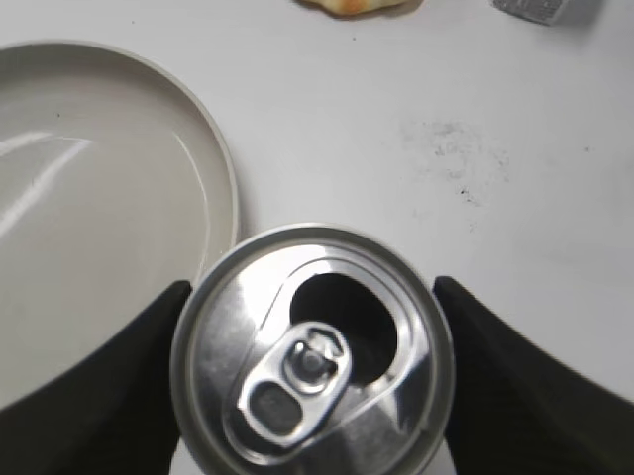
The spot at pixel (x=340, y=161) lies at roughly 27.1 cm from the camera.
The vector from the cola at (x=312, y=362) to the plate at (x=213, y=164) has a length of 18.1 cm.
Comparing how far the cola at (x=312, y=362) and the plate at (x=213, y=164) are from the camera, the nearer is the cola.
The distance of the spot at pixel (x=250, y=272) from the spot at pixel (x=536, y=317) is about 19.4 cm.
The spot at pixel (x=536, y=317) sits 24.2 cm from the camera.
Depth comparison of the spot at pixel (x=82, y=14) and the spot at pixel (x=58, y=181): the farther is the spot at pixel (x=82, y=14).
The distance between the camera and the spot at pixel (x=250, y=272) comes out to 9.5 cm.
